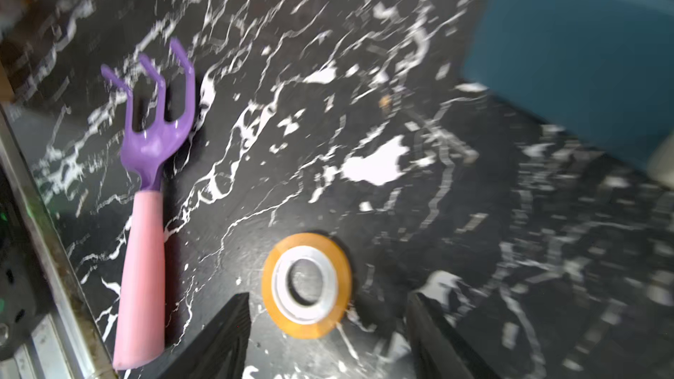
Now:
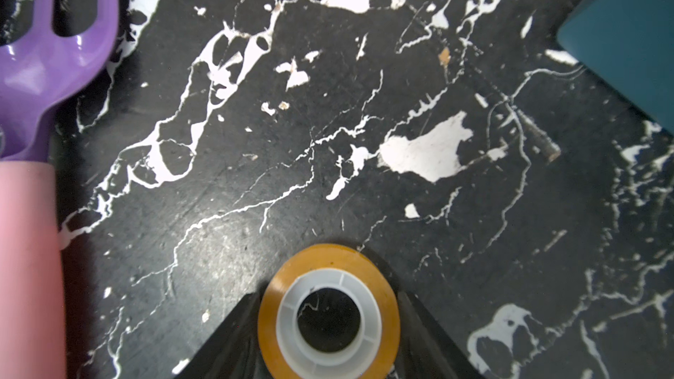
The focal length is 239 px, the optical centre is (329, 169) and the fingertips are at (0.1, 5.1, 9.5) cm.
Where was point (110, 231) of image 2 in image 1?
[188, 230]
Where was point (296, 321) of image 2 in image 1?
[285, 282]
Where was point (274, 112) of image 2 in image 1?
[278, 150]
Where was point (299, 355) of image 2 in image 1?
[287, 303]
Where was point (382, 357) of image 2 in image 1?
[339, 304]
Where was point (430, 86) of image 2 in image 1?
[375, 121]
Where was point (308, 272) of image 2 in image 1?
[290, 249]
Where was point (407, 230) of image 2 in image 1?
[362, 220]
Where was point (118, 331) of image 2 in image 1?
[191, 291]
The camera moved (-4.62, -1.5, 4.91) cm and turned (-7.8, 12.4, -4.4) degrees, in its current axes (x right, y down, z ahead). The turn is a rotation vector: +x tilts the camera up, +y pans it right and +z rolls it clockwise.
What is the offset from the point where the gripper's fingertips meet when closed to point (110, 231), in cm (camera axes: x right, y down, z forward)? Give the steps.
Match in image 1: (188, 230)
Lens distortion: small
With the camera's turn undone = (188, 230) rotated by (7.8, -12.4, 4.4) degrees = (108, 189)
Disparity in y = 189 − 231 = -42 px
Pixels from centre = 189 − 169 = 20 px
Depth = (focal length × move down − pixels from centre × move ahead) / disparity = (239 × (-1.5) − 20 × 4.91) / (-42) = (-358.5 − 98.2) / (-42) = -456.7 / (-42) = 10.9 cm
Right of the camera ≈ -10.0 cm
Down from the camera ≈ 2.6 cm
Offset = (right, down, depth) − fingertips = (-10.0, 2.6, 10.9) − (0.1, 5.1, 9.5) = (-10.1, -2.5, 1.4) cm
If I closed now, would that point be between the fingertips? no
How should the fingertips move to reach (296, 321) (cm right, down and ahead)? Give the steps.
Match in image 1: (285, 282)
Lens distortion: small
With the camera's turn undone = (285, 282) rotated by (7.8, -12.4, 4.4) degrees = (225, 245)
Disparity in y = 245 − 321 = -76 px
Pixels from centre = 245 − 169 = 76 px
Depth = (focal length × move down − pixels from centre × move ahead) / disparity = (239 × (-1.5) − 76 × 4.91) / (-76) = (-358.5 − 373.16) / (-76) = -731.66 / (-76) = 9.6 cm
Right of the camera ≈ -1.3 cm
Down from the camera ≈ 5.7 cm
Offset = (right, down, depth) − fingertips = (-1.3, 5.7, 9.6) − (0.1, 5.1, 9.5) = (-1.4, 0.6, 0.1) cm
If I closed now, would that point be between the fingertips? yes
